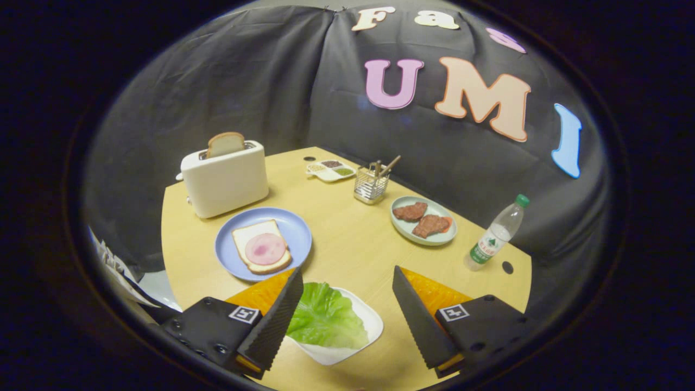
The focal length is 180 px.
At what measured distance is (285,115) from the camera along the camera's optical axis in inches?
33.69

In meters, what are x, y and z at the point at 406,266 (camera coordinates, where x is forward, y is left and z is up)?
(0.355, -0.120, -0.161)

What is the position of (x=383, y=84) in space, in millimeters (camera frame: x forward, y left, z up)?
(618, -138, 601)

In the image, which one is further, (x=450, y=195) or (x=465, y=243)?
(x=450, y=195)

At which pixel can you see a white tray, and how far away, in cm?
(369, 326), 22.3 cm

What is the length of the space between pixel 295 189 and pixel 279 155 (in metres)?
0.34

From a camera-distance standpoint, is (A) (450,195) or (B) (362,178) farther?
(A) (450,195)

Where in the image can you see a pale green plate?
(404, 225)

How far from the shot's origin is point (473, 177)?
54.1 cm

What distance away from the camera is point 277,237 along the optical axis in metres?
0.34

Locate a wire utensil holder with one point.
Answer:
(371, 184)

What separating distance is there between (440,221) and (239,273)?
50.9cm

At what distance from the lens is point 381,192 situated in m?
0.55

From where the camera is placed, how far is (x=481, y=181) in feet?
1.71

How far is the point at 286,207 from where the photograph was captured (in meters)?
0.47

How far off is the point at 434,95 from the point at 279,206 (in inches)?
27.52

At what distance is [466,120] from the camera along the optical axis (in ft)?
1.54

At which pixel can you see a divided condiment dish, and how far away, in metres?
(330, 170), 0.665 metres

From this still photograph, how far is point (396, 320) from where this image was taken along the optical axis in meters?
0.24

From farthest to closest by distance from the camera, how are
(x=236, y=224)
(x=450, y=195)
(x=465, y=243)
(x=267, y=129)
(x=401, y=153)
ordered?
(x=267, y=129) → (x=401, y=153) → (x=450, y=195) → (x=465, y=243) → (x=236, y=224)

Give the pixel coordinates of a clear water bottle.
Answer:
[497,233]

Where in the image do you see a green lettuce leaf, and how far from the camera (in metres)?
(325, 317), 0.228 metres

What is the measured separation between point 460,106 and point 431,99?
12.0 cm
